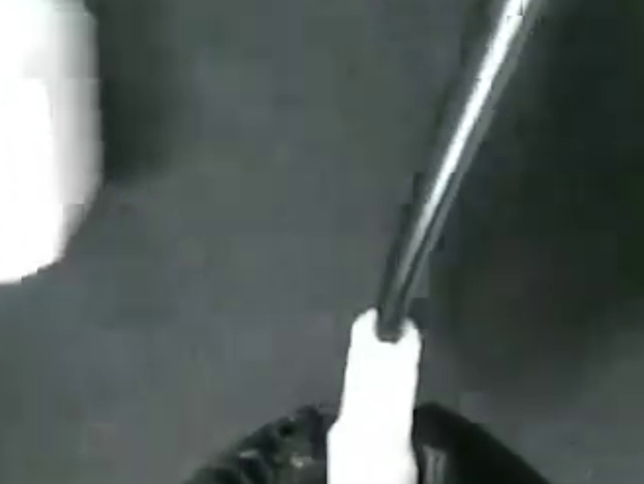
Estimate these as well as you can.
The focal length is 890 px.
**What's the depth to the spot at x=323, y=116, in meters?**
~0.120 meters

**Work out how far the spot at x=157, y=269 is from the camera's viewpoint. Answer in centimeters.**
~14.3 centimeters

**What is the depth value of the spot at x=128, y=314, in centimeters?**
~15.1 centimeters

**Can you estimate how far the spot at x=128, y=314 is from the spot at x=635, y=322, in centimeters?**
~8.3 centimeters

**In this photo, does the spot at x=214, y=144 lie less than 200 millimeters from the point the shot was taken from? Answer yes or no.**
yes

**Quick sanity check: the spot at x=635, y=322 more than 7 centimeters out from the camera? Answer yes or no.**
yes

